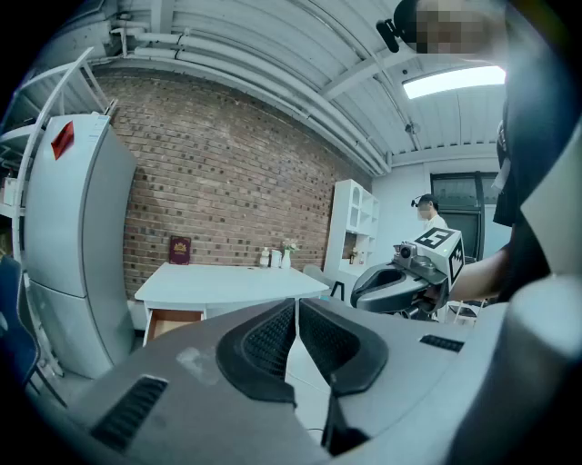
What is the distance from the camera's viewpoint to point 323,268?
1.869 meters

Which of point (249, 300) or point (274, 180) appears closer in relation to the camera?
point (249, 300)

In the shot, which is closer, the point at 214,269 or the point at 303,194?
the point at 214,269

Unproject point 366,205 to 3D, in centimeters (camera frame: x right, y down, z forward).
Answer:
(109.1, -40.9, 189.4)

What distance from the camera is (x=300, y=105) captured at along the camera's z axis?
1222mm

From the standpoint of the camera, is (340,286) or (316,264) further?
(316,264)

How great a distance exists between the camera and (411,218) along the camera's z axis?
6.170 feet

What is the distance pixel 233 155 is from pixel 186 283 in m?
1.095

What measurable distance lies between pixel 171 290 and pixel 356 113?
2.637m

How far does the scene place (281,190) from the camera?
55.47 inches

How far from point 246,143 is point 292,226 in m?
0.982

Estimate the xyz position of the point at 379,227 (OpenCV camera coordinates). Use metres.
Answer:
(1.574, -0.102, 2.286)

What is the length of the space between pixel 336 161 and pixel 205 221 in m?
1.894

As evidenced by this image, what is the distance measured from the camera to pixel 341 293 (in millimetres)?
1453

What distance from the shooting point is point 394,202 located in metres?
2.132

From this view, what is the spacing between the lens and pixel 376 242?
2284mm

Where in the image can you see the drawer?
(173,319)

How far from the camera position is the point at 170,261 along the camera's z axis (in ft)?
2.785
